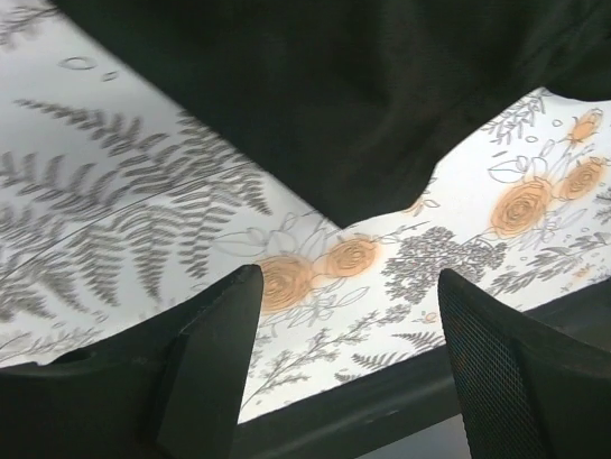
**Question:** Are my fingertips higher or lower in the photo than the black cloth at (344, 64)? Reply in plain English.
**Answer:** In the photo, the fingertips appear lower than the black cloth at (344, 64).

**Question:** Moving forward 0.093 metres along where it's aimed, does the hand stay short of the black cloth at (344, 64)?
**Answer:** No.

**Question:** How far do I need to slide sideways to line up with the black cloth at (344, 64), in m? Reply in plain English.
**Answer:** Looks like 0.001 metres left.

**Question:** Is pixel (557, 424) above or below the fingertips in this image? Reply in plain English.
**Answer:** Pixel (557, 424) appears below the fingertips in the image.

